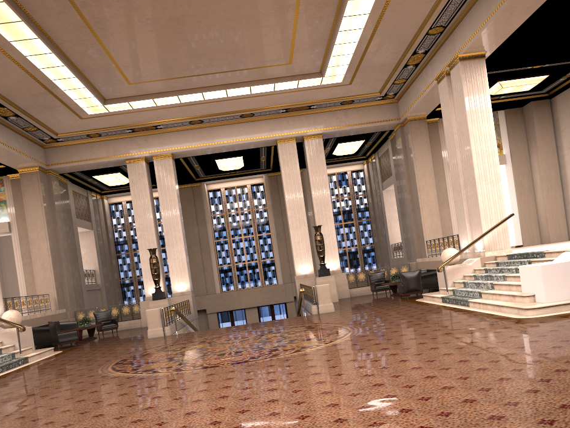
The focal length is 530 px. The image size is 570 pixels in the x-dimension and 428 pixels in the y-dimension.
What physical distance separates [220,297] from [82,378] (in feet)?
57.5

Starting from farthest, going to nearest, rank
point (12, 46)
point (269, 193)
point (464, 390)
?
point (269, 193), point (12, 46), point (464, 390)

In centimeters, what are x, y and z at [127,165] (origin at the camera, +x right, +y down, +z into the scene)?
(-595, -183, 2058)

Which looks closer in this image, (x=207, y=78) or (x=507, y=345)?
(x=507, y=345)

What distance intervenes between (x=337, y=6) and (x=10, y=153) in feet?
37.3

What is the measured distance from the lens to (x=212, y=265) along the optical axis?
2699 cm

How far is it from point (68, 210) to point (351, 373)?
734 inches

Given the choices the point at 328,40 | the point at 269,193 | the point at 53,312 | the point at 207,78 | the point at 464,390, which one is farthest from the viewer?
the point at 269,193

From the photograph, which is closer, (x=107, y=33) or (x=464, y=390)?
(x=464, y=390)

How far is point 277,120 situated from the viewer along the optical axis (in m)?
20.8

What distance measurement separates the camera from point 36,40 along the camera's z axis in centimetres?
1267

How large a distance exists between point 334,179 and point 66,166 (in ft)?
43.9

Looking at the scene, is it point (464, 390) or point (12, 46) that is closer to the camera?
point (464, 390)

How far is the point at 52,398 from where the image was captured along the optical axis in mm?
7410

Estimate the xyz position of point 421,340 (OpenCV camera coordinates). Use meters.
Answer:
(2.08, 1.92, 7.99)

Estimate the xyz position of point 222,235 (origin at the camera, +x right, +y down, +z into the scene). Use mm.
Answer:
(-3239, 1123, 27758)

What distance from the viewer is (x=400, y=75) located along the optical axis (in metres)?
18.4

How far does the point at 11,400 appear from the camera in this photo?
7674 millimetres

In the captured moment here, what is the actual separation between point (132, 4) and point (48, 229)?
34.6ft

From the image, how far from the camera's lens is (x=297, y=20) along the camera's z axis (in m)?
13.9

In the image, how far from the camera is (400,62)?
56.7 ft

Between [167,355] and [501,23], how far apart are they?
420 inches

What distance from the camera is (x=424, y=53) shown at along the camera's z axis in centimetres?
1674
